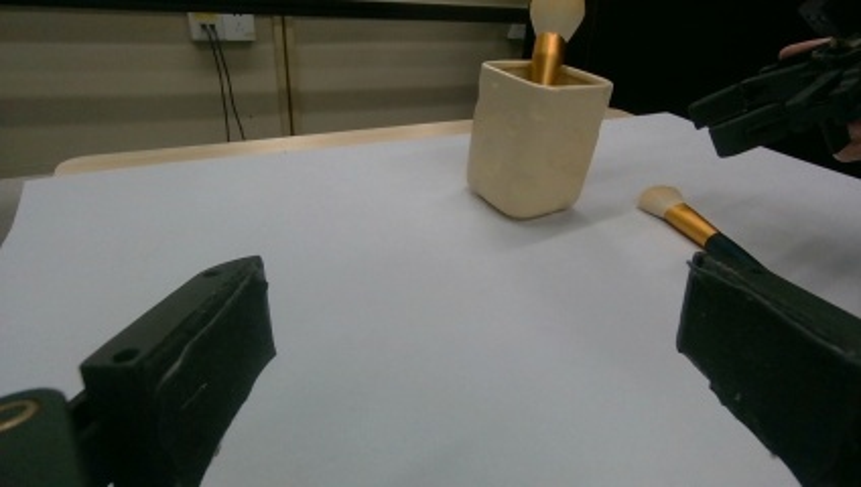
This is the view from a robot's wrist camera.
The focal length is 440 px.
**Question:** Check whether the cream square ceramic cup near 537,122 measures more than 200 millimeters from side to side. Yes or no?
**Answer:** no

